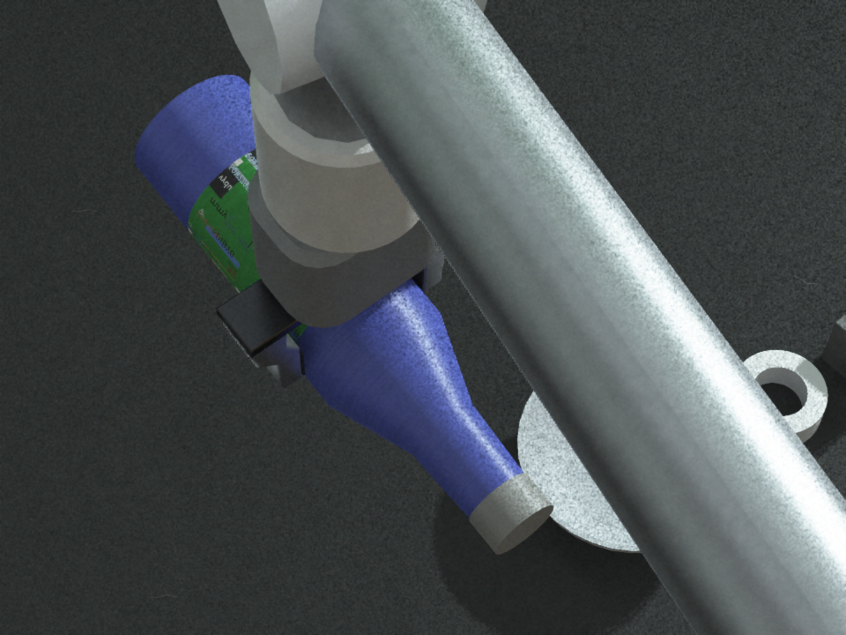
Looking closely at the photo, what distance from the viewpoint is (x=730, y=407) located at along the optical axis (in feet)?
1.606

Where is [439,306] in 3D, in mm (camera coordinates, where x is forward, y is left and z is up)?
(1221, -10, 7)

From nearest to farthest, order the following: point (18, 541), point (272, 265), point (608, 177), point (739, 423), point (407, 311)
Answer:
point (739, 423) → point (272, 265) → point (407, 311) → point (18, 541) → point (608, 177)

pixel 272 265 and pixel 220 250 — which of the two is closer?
pixel 272 265

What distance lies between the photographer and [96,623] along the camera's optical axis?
43.96 inches

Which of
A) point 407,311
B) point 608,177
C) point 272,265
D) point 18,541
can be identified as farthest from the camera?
point 608,177

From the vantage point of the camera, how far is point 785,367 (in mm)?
1179

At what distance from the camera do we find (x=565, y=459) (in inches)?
45.77

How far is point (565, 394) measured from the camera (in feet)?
1.668

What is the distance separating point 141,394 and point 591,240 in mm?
704

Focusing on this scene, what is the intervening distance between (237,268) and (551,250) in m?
0.345

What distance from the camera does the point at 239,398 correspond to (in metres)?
1.188

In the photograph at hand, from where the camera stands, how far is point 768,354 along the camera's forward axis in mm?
1184

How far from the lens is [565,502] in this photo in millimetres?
1145

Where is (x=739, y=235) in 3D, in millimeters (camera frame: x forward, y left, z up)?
(1248, -194, 50)

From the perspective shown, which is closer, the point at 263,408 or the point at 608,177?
the point at 263,408

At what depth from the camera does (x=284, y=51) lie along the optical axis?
0.583m

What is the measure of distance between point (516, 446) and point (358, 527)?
10.4 centimetres

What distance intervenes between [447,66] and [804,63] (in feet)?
2.638

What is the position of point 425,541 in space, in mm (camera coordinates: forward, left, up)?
(1143, -1, -125)

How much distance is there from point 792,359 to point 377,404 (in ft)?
1.412

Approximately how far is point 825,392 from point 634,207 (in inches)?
6.81

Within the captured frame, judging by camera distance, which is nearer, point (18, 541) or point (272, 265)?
point (272, 265)
